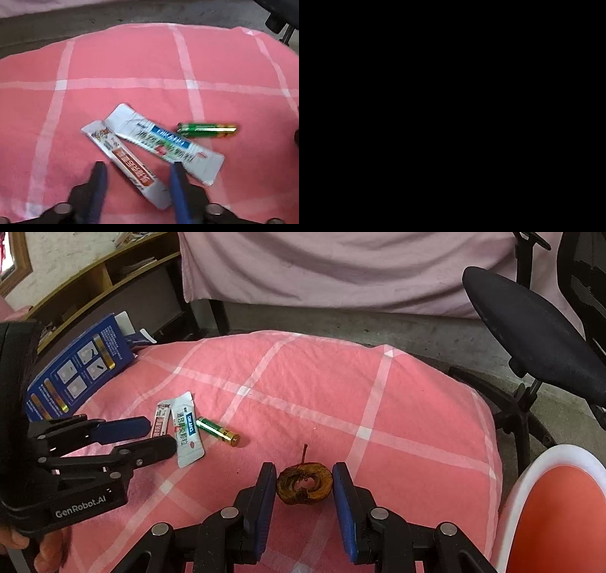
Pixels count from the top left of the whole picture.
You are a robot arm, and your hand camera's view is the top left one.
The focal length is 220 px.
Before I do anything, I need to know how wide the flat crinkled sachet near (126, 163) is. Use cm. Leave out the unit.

1.2

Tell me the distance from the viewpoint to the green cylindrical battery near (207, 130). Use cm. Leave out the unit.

13.7

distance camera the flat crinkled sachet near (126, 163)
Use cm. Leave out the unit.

12.0

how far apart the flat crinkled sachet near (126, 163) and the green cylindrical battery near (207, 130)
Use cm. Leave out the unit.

5.8

